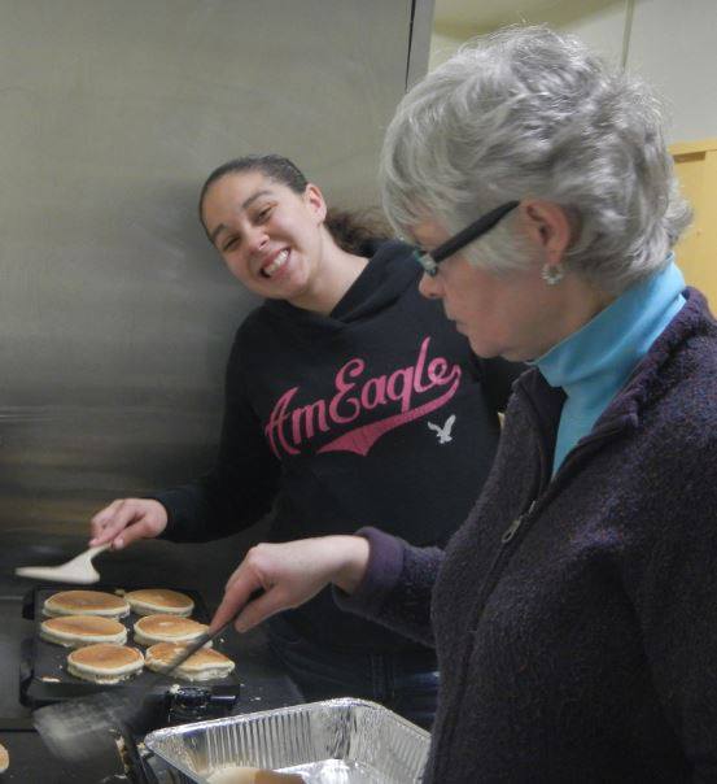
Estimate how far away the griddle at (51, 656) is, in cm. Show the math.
Opposite edges: (22, 647), (139, 647)
True span ≈ 14.9 cm
Span in pixels = 139 − 22 = 117 px
Focal length ≈ 980 px
Distance from the camera = focal length × true span / span in pixels = 980 × 14.9 / 117 = 124.8 cm
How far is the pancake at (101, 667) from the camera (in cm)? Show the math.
Opposite edges: (66, 664), (144, 664)
True span ≈ 10.1 cm
Span in pixels = 144 − 66 = 78 px
Distance from the camera = focal length × true span / span in pixels = 980 × 10.1 / 78 = 126.9 cm
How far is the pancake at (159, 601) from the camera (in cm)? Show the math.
Opposite edges: (126, 601), (194, 603)
True span ≈ 10.5 cm
Span in pixels = √((194 − 126)² + (603 − 601)²) = 68 px
Distance from the camera = focal length × true span / span in pixels = 980 × 10.5 / 68 = 151.3 cm
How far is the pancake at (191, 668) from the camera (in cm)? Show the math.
Opposite edges: (145, 661), (235, 663)
True span ≈ 11.9 cm
Span in pixels = √((235 − 145)² + (663 − 661)²) = 90 px
Distance from the camera = focal length × true span / span in pixels = 980 × 11.9 / 90 = 129.6 cm
